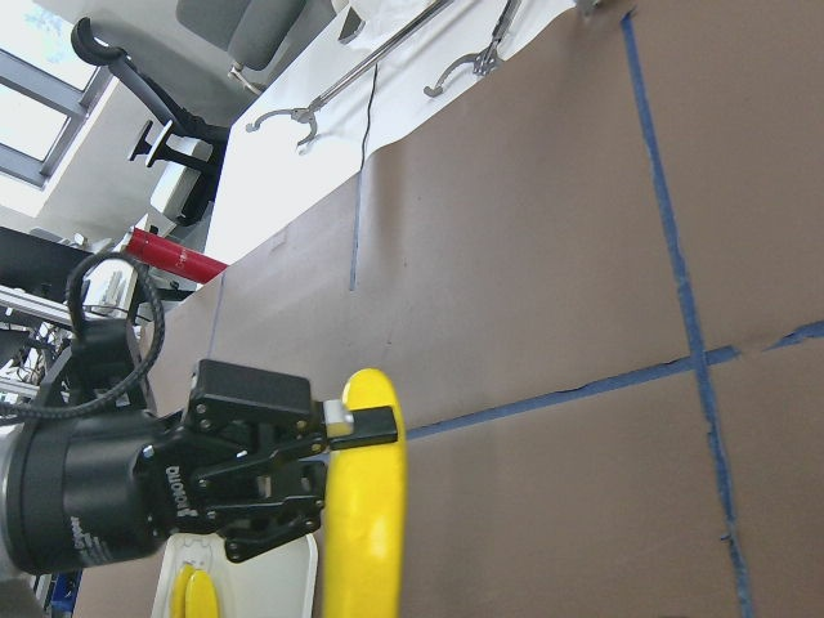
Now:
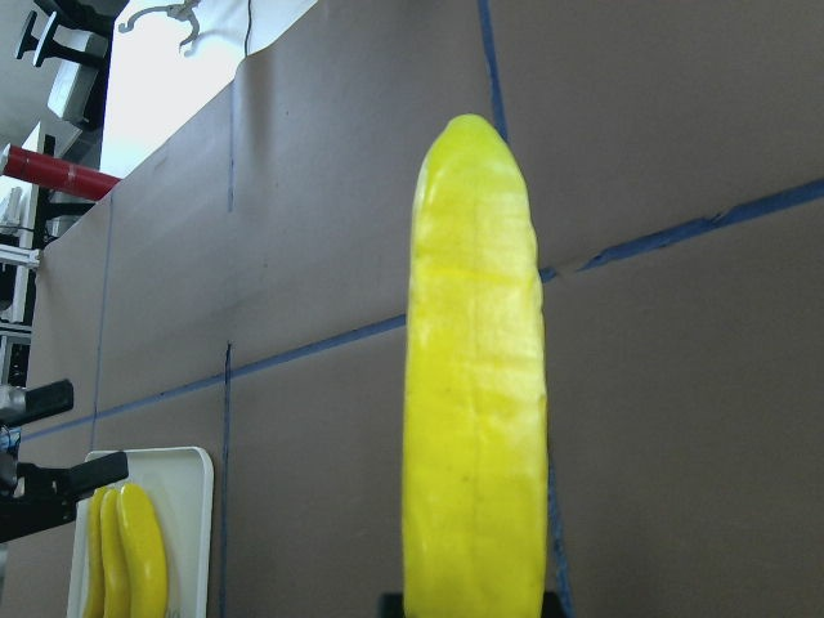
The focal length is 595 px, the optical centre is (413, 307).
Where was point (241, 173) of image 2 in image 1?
[365, 254]
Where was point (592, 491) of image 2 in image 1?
[807, 596]
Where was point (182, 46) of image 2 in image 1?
[298, 146]
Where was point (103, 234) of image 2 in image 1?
[211, 312]
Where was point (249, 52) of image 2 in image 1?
[370, 148]
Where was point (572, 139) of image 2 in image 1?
[751, 217]
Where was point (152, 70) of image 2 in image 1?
[266, 167]
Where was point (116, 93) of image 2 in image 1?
[228, 187]
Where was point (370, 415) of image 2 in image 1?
[511, 499]
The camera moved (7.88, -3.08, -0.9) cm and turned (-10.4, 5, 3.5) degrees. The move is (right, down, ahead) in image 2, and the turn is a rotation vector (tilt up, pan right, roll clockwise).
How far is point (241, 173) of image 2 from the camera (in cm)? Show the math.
In image 1: (365, 254)
Lens distortion: small
With the camera's turn undone = (365, 254) rotated by (10.4, -5, -3.5) degrees = (303, 146)
Parallax in x = 303 - 241 = 62 px
Pixels from centre = 303 - 413 = -110 px
Depth = (focal length · move right - pixels from centre · move ahead) / parallax = (595 · 7.88 - (-110) · (-0.9)) / 62 = (4688.6 - 99) / 62 = 4589.6 / 62 = 74.0 cm
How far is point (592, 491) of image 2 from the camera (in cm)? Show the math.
In image 1: (807, 596)
Lens distortion: small
With the camera's turn undone = (807, 596) rotated by (10.4, -5, -3.5) degrees = (727, 442)
Parallax in x = 727 - 592 = 135 px
Pixels from centre = 727 - 413 = 314 px
Depth = (focal length · move right - pixels from centre · move ahead) / parallax = (595 · 7.88 - 314 · (-0.9)) / 135 = (4688.6 - (-282.6)) / 135 = 4971.2 / 135 = 36.8 cm
